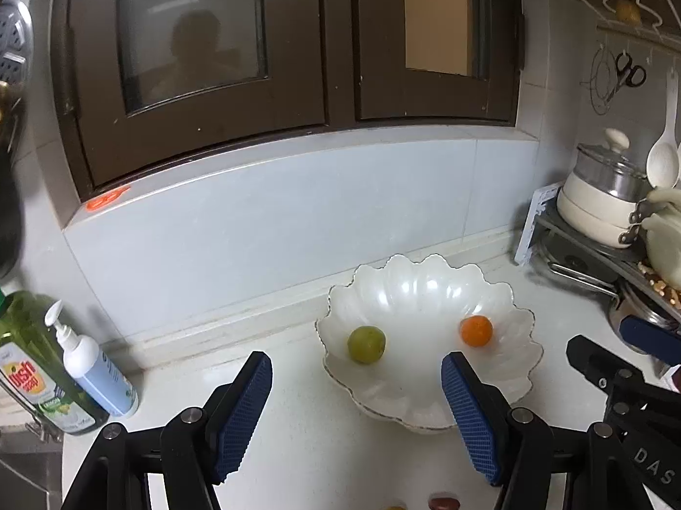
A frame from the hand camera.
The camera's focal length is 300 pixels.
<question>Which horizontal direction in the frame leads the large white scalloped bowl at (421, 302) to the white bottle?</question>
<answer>Left.</answer>
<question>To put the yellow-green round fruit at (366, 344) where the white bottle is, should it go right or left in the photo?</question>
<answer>Left.</answer>
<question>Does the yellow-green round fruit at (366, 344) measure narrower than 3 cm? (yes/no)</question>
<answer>No.</answer>
